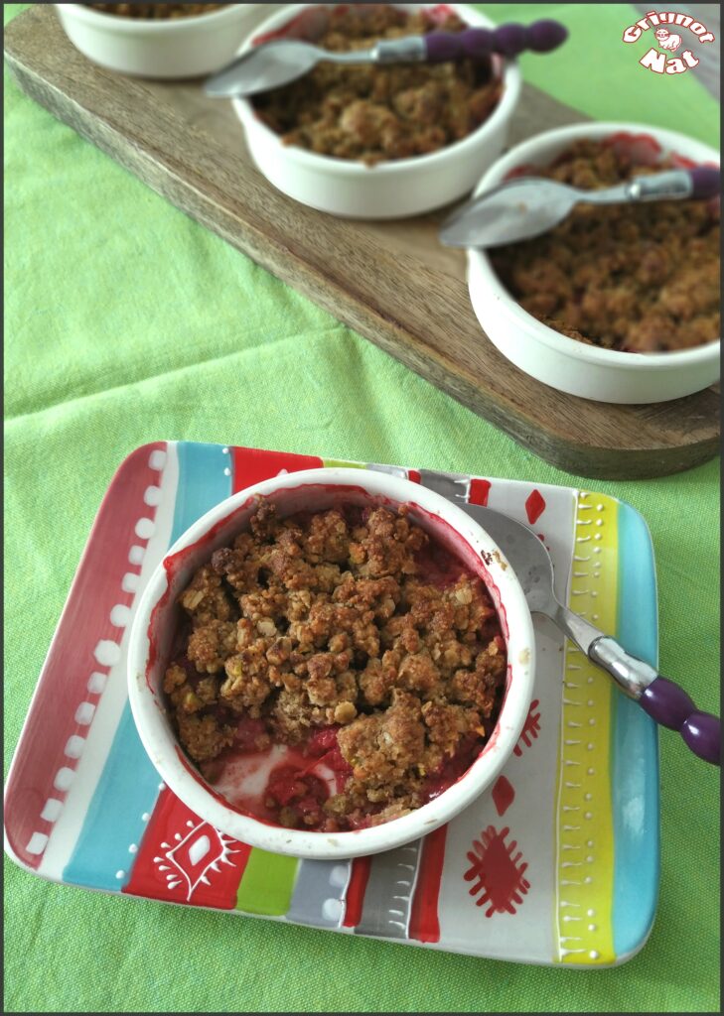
For this image, is the purple spoon handle at pixel x=495, y=41 less than 30 centimeters away from the camera? Return a boolean.

false

For this image, is the white ramekin at pixel x=317, y=499 less than 60 centimeters away from the camera? Return a boolean.

true

For this image, is the spot at x=490, y=284 less than 79 centimeters away from the camera? Return a boolean.

true

For this image, is the spot at x=313, y=636 less than 30 centimeters away from the camera? Return a boolean.

false

For this image, is the spot at x=558, y=841 less than 19 centimeters away from the camera? Return a boolean.

false

